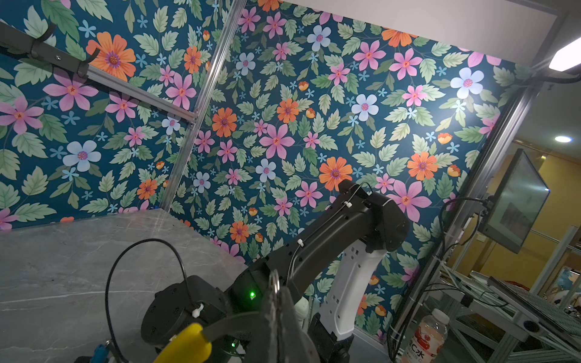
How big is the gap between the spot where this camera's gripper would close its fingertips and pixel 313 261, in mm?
211

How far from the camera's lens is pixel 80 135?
55.2cm

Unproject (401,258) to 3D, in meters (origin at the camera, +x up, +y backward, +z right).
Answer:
(-0.237, -0.686, 0.414)

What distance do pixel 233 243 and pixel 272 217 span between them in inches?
8.07

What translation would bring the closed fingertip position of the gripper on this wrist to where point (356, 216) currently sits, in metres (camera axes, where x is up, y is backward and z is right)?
(0.002, -0.225, 0.123)

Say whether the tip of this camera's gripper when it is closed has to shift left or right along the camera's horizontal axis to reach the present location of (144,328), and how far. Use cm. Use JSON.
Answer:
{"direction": "left", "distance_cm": 15.1}

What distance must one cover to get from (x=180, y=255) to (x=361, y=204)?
0.586 meters

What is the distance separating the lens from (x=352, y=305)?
0.397 meters

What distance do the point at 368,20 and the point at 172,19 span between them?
64.3cm

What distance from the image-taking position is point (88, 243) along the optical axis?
538mm

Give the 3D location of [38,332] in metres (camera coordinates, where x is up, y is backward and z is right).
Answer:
(-0.228, -0.329, -0.391)

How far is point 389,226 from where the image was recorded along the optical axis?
0.330 meters

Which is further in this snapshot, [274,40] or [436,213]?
[274,40]

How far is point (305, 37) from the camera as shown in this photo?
2.488 ft

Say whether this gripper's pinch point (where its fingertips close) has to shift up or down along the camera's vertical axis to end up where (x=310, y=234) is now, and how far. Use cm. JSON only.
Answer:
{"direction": "down", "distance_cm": 2.2}

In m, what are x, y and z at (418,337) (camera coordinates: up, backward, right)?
(-0.434, -0.612, 0.424)

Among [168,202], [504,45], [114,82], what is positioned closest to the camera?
[114,82]

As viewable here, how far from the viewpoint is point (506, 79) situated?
60.4 centimetres

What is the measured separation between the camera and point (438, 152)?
2.149 ft

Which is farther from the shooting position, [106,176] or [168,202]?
[168,202]

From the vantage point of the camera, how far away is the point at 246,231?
848 mm

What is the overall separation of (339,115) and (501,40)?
0.511m

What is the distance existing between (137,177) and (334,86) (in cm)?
79.1

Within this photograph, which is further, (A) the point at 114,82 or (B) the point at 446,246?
(B) the point at 446,246

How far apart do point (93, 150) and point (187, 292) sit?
60.1cm

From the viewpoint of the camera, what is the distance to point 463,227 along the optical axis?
61.8 centimetres

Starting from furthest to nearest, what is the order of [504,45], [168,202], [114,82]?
[168,202], [504,45], [114,82]
